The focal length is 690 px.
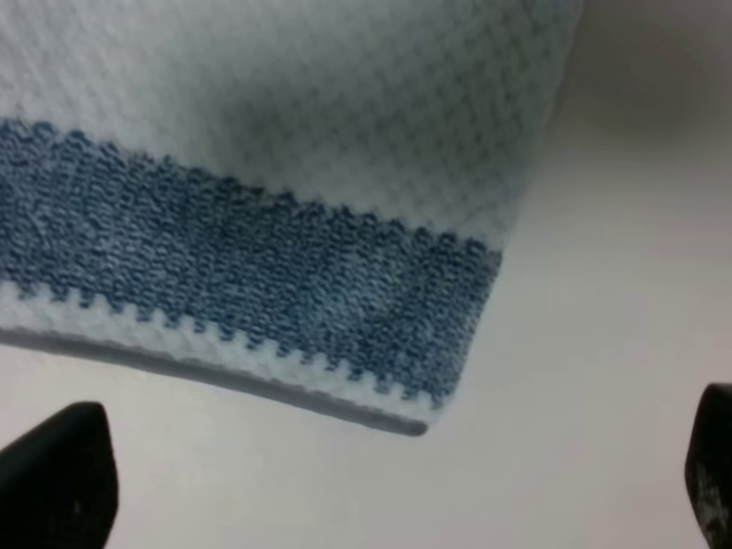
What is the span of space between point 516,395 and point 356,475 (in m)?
0.06

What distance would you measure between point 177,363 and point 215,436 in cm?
3.3

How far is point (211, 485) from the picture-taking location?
22.4 cm

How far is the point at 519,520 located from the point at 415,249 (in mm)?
105

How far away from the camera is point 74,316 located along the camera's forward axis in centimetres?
19.4

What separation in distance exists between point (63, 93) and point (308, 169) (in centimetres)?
6.6

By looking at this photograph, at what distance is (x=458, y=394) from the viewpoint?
0.23 m

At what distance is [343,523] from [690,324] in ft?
0.43

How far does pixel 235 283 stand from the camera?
0.20 meters

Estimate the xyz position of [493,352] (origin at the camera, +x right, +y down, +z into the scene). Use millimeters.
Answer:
(42, 26, 225)

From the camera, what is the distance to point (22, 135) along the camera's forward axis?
0.598 feet

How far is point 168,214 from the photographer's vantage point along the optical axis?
0.635ft

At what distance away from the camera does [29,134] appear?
0.599 ft

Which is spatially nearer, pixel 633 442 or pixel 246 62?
pixel 246 62

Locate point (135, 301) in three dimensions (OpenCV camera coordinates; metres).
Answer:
(-0.064, 0.008, 0.196)

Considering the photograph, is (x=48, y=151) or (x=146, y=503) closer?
(x=48, y=151)

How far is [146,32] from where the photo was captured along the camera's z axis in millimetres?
184

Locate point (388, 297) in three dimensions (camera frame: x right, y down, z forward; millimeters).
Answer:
(7, 7, 204)

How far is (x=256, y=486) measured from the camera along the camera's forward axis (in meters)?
0.23

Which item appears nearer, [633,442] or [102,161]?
[102,161]
